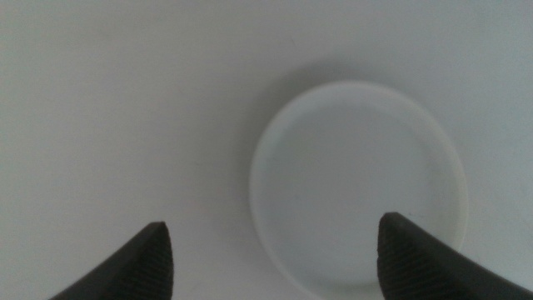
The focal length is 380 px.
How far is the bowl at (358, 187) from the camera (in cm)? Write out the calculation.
Physical span ≈ 20.2 cm
Opposite edges: (264, 245), (443, 132)
Span in pixels = √((443 - 264)² + (245 - 132)²) = 212 px
Distance from the camera = focal length · physical span / span in pixels = 380 · 20.2 / 212 = 36.2 cm
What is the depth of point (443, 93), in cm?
37.6
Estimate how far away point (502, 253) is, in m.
0.342
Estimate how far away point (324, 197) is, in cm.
33.2
